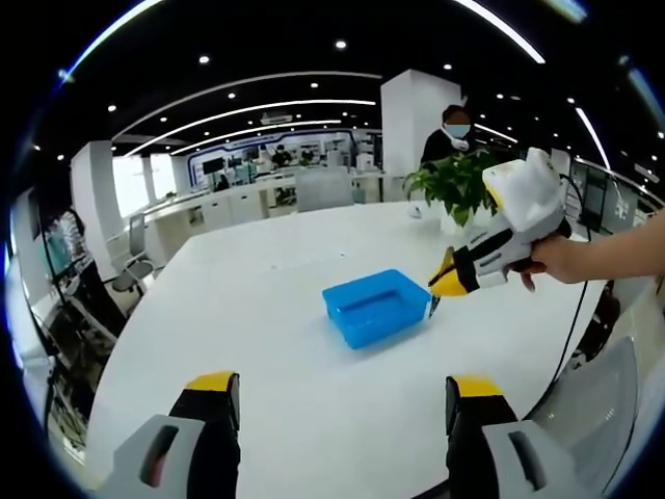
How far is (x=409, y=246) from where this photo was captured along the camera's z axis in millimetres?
675

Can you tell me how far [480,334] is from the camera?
0.336 metres

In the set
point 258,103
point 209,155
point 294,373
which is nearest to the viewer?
point 294,373

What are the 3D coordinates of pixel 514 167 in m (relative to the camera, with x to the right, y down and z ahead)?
(0.147, -0.087, 0.132)

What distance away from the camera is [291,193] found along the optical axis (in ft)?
14.070

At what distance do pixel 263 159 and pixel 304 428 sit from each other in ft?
17.509

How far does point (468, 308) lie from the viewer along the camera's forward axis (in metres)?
0.402

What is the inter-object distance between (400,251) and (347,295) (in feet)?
0.983

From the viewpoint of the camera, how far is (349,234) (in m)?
0.782

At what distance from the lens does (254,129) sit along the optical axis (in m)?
4.525

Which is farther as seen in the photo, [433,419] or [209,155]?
[209,155]

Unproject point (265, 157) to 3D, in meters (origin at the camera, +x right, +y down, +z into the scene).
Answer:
(-1.856, -2.606, 4.435)

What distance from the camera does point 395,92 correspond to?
2391mm

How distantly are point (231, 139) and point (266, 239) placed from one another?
5.714 meters

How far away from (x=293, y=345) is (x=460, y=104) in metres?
3.656

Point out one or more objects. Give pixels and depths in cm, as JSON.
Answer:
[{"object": "potted plant", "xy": [457, 186], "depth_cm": 58.1}, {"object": "blue container", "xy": [374, 308], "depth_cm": 42.5}, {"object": "standing person", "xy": [452, 135], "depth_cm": 123.8}]

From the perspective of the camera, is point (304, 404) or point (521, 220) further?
point (304, 404)

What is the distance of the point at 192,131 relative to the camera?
362.1cm
